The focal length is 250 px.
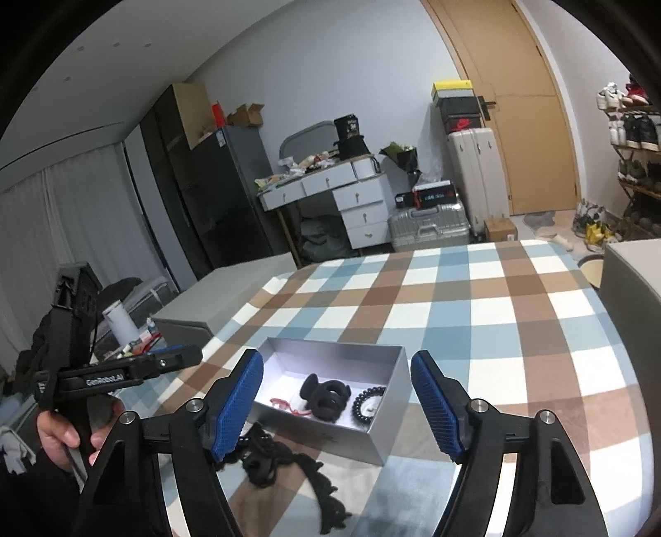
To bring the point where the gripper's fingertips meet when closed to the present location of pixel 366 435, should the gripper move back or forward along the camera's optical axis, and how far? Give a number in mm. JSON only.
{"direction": "forward", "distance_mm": 28}

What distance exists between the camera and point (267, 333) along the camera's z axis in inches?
18.19

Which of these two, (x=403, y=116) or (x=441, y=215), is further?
(x=403, y=116)

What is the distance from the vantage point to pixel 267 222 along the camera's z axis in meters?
2.06

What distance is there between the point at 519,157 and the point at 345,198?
1.48 m

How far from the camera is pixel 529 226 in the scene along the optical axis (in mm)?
1448

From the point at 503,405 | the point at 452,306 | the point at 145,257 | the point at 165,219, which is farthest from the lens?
the point at 145,257

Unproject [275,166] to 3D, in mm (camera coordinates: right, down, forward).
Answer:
(-591, -1139, 2185)

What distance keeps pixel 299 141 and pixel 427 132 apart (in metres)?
1.08

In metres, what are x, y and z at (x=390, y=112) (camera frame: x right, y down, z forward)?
(0.416, -1.375, 1.645)

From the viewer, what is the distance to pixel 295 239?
2.23m

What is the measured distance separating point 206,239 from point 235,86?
1658 mm

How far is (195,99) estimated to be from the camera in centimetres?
180.6

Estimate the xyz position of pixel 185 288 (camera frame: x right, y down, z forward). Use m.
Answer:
(-1.961, 0.020, 2.879)

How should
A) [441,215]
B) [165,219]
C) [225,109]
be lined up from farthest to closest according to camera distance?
1. [165,219]
2. [225,109]
3. [441,215]

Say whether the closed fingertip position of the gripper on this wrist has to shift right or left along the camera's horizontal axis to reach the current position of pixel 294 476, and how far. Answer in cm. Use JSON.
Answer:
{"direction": "left", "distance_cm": 4.2}

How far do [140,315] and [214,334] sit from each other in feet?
4.37

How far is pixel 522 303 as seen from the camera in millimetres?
292

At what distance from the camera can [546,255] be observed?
36.3 centimetres

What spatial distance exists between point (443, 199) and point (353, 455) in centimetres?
138.5

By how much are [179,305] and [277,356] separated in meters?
0.56

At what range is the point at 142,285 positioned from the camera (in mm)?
1613

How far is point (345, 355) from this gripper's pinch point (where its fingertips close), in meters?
0.14

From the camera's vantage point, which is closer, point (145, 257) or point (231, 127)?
point (231, 127)

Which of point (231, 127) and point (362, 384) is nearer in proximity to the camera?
point (362, 384)

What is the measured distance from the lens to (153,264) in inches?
108.90

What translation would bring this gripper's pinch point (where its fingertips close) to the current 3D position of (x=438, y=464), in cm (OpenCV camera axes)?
(8.3, 11.3, 3.4)
